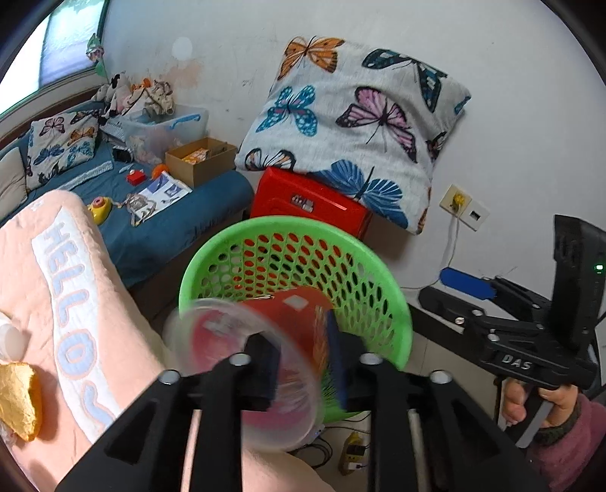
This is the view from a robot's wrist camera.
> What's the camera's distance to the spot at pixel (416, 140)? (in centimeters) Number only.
46.8
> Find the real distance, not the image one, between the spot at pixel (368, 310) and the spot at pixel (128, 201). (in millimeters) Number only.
899
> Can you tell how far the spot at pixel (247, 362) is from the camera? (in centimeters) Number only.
7.7
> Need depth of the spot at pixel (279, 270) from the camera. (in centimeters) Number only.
38.6
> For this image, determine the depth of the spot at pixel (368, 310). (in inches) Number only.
13.0
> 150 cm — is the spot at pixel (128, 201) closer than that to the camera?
yes
